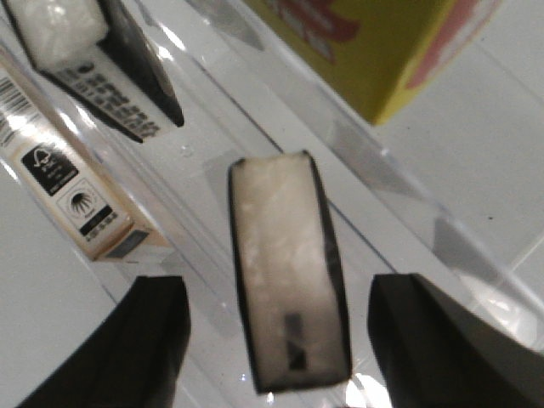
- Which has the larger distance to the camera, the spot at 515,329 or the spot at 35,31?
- The spot at 515,329
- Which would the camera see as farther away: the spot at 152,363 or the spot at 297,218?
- The spot at 297,218
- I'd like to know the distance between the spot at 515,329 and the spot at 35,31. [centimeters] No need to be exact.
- 27 centimetres
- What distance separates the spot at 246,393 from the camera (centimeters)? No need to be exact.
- 24 centimetres
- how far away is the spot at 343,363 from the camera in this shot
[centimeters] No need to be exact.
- 10 centimetres
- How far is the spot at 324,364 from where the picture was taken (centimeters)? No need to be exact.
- 10 centimetres
